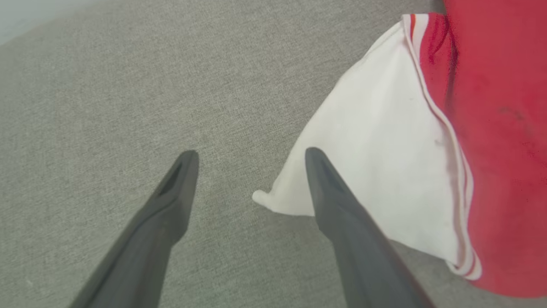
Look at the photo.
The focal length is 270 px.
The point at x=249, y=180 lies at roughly 17 centimetres from the camera.
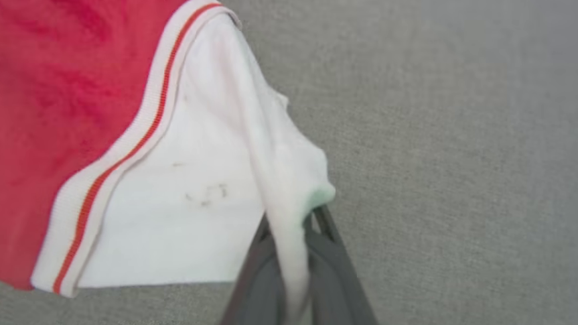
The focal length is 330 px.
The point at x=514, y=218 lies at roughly 20 centimetres from the camera.
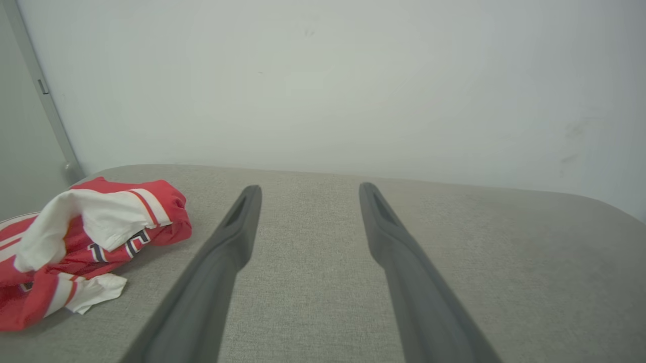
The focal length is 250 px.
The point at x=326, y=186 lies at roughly 45 centimetres from the camera.
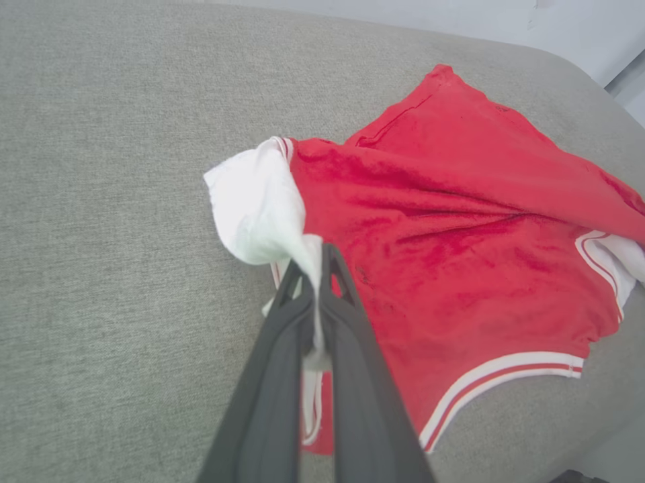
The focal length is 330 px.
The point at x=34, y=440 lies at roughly 14 centimetres from the camera.
